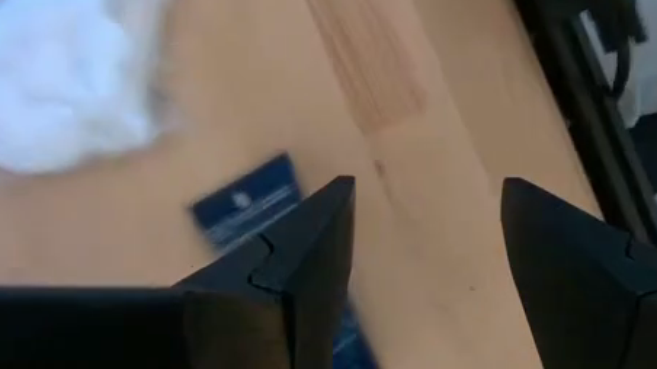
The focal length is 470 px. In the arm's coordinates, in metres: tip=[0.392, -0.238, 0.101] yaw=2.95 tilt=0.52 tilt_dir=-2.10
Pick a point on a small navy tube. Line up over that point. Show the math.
Small navy tube: at (247, 198)
Where the gripper would land: (364, 190)
Error right in the image ≈ -0.049 m
Error up in the image ≈ -0.003 m
Image right, in the arm's axes = (cos(yaw), sin(yaw)) = (cos(2.95), sin(2.95)) = (-0.982, 0.190)
Image up, in the arm's axes = (-sin(yaw), cos(yaw)) = (-0.190, -0.982)
Move = error right × image right + error up × image up = -0.049 × (-0.982, 0.190) + (-0.003) × (-0.190, -0.982) = (0.049, -0.006) m
Target = tip + move = (0.392, -0.238) + (0.049, -0.006) = (0.441, -0.244) m
Length of the move = √(0.049² + (-0.006)²) = 0.049 m
Lined up to begin with (within 0.02 m)? 0.049 ≥ 0.02, so no
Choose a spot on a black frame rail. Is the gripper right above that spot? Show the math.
Black frame rail: at (570, 67)
Where the gripper would land: (364, 190)
Error right in the image ≈ 0.097 m
Error up in the image ≈ 0.057 m
Image right, in the arm's axes = (cos(yaw), sin(yaw)) = (cos(2.95), sin(2.95)) = (-0.982, 0.190)
Image up, in the arm's axes = (-sin(yaw), cos(yaw)) = (-0.190, -0.982)
Move = error right × image right + error up × image up = 0.097 × (-0.982, 0.190) + 0.057 × (-0.190, -0.982) = (-0.106, -0.038) m
Target = tip + move = (0.392, -0.238) + (-0.106, -0.038) = (0.286, -0.276) m
Length of the move = √((-0.106)² + (-0.038)²) = 0.113 m
Lined up (within 0.02 m)? 0.113 ≥ 0.02, so no
